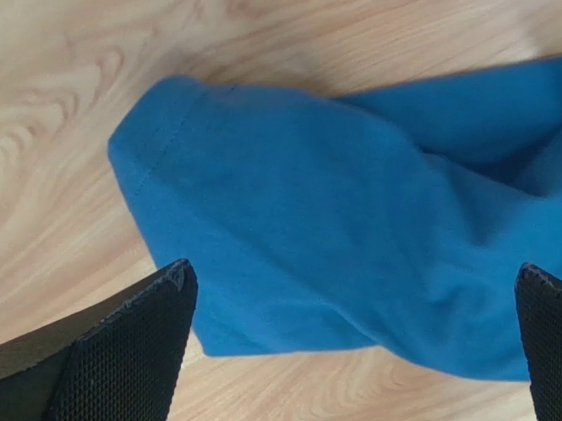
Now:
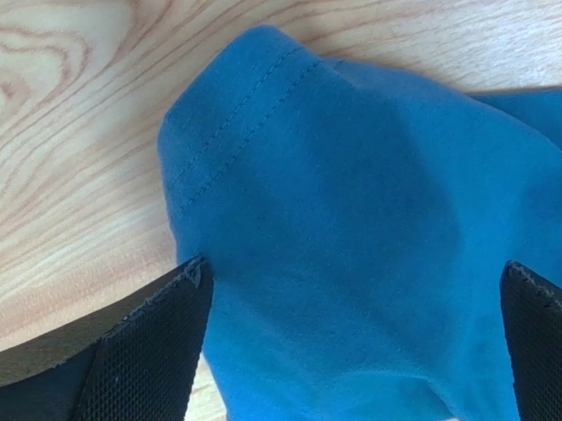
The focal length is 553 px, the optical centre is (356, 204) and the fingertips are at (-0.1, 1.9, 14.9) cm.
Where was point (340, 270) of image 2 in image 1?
[240, 226]
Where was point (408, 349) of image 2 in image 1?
[304, 282]
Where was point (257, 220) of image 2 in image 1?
[181, 201]
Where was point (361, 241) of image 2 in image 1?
[249, 205]
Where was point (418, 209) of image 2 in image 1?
[296, 182]
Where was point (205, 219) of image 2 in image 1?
[149, 206]
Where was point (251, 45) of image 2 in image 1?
[160, 89]
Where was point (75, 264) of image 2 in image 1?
[93, 243]
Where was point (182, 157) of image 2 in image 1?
[124, 166]
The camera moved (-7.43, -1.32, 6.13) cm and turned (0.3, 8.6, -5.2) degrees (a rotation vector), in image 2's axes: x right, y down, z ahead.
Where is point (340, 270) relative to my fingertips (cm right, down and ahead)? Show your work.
In image 1: (240, 226)
Lens distortion: small
With the camera's turn undone = (240, 226) rotated by (-0.3, -8.6, 5.2) degrees = (148, 215)
Disparity in x = 148 − 340 = -192 px
Pixels from centre = 148 − 356 = -208 px
Depth = (focal length × move right − pixels from centre × move ahead) ÷ disparity = (553 × (-7.43) − (-208) × 6.13) ÷ (-192) = (-4108.79 − (-1275.04)) ÷ (-192) = -2833.75 ÷ (-192) = 14.8 cm
Right of the camera = (x − centre x) × depth ÷ focal length = (340 − 356) × 14.8 ÷ 553 = -0.4 cm
Down from the camera = (y − centre y) × depth ÷ focal length = (270 − 204) × 14.8 ÷ 553 = 1.8 cm
From the fingertips = (right, down, depth) − fingertips = (-0.4, 1.8, 14.8) − (-0.1, 1.9, 14.9) = (-0.3, -0.1, -0.1) cm
Would the fingertips close on that exact spot? yes
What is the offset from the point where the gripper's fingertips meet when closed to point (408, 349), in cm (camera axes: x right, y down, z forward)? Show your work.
In image 1: (304, 282)
Lens distortion: small
With the camera's turn undone = (304, 282) rotated by (-0.3, -8.6, 5.2) degrees = (211, 278)
Disparity in x = 211 − 408 = -197 px
Pixels from centre = 211 − 356 = -145 px
Depth = (focal length × move right − pixels from centre × move ahead) ÷ disparity = (553 × (-7.43) − (-145) × 6.13) ÷ (-197) = (-4108.79 − (-888.85)) ÷ (-197) = -3219.94 ÷ (-197) = 16.3 cm
Right of the camera = (x − centre x) × depth ÷ focal length = (408 − 356) × 16.3 ÷ 553 = 1.5 cm
Down from the camera = (y − centre y) × depth ÷ focal length = (349 − 204) × 16.3 ÷ 553 = 4.3 cm
From the fingertips = (right, down, depth) − fingertips = (1.5, 4.3, 16.3) − (-0.1, 1.9, 14.9) = (1.6, 2.4, 1.4) cm
Would the fingertips close on that exact spot? no
